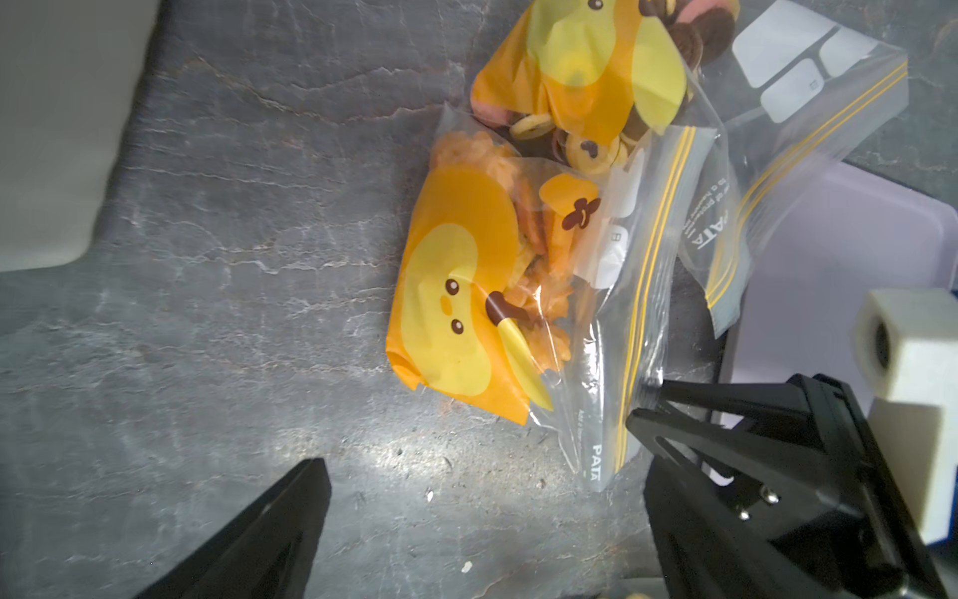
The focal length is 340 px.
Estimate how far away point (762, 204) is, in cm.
19.7
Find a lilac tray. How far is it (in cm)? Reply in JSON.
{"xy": [863, 235], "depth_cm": 30.7}
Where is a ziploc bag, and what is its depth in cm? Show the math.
Position in the image: (530, 302)
Edge pixels: (404, 253), (667, 311)
Apparent size = √((667 - 404)² + (311 - 253)²) = 269 px
Actual size ≈ 14.2 cm
Depth = focal length · actual size / apparent size = 340 · 14.2 / 269 = 17.9 cm
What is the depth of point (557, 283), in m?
0.17
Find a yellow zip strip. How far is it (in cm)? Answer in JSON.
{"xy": [633, 356], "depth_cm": 18.0}
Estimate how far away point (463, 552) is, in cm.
23.2
